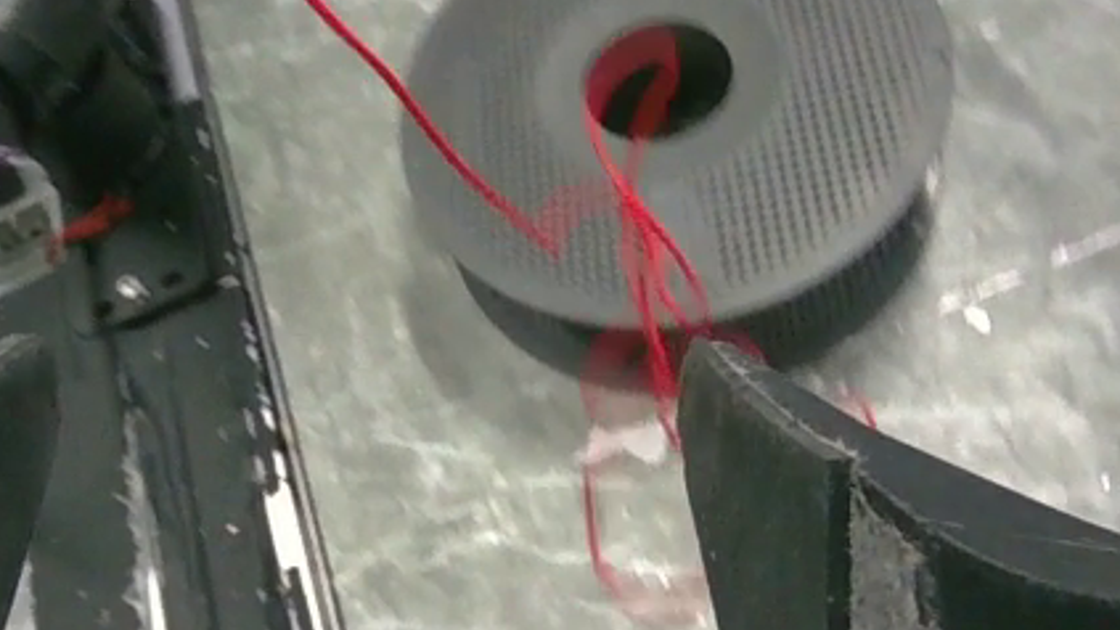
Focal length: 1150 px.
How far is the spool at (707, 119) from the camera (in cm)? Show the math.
Actual span ≈ 18.0 cm
Endpoints: (435, 116), (946, 122)
Span in pixels = √((946 - 435)² + (122 - 116)²) = 511 px
Distance from the camera = focal length · actual span / span in pixels = 1150 · 18.0 / 511 = 40.5 cm
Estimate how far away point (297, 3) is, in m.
0.598
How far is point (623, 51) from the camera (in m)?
0.442
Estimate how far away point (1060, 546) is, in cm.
7.7
